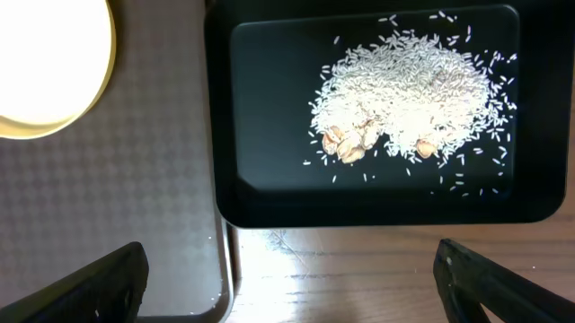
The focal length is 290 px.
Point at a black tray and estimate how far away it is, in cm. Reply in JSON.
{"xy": [268, 53], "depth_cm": 26.1}
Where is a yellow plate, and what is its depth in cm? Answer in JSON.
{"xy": [57, 67], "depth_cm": 27.4}
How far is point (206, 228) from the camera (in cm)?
28.3
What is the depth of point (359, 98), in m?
0.26
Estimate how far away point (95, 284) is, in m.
0.07
